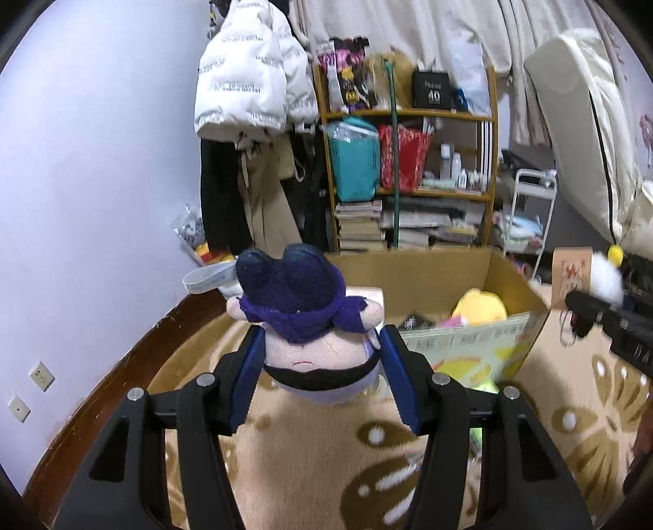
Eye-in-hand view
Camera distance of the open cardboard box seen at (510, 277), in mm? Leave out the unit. 248
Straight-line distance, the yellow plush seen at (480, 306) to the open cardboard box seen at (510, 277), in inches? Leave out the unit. 2.2
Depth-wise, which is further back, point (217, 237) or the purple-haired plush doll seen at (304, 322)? point (217, 237)
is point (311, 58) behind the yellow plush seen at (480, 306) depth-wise yep
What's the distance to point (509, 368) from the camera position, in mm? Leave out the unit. 212
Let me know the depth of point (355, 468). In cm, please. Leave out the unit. 18.3
